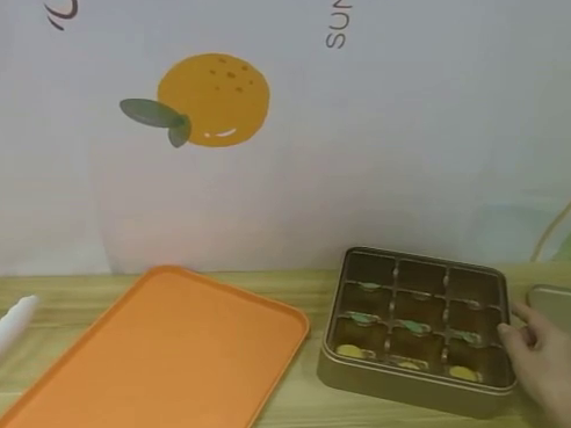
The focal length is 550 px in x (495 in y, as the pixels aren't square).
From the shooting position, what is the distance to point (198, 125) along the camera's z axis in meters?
0.490

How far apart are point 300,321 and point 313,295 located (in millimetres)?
56

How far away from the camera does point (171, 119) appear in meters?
0.479

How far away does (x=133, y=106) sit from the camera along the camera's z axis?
464mm

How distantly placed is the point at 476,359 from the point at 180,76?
1.394 feet

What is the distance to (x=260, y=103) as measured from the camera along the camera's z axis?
1.591 ft

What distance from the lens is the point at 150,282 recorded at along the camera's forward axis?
2.113 ft

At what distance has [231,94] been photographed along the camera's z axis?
0.470 meters

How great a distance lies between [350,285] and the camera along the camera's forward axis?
1.992 feet

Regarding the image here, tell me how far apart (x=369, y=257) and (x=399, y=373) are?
17.0cm

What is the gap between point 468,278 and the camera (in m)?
0.657

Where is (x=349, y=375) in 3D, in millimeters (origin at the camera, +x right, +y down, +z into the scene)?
(66, 184, 550)

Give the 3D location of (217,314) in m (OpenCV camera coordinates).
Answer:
(-0.078, 0.126, 0.608)

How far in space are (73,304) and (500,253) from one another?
52.5cm

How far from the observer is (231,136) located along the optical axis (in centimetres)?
50.3

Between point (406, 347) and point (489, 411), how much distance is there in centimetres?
10.3

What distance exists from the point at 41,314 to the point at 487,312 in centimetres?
49.9

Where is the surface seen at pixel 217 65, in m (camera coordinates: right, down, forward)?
(-0.055, -0.133, 0.452)
